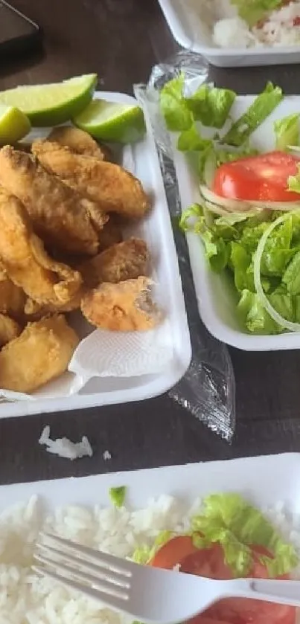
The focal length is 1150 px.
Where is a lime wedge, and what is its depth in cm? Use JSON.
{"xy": [112, 121], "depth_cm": 68.5}
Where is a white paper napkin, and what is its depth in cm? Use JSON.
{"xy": [121, 354], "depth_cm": 60.2}
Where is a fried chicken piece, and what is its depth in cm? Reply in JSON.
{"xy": [94, 179], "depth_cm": 65.6}
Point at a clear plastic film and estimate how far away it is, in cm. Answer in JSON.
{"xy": [205, 349], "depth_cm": 65.3}
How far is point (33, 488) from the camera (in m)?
0.576
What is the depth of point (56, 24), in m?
0.873
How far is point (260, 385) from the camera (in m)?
0.641
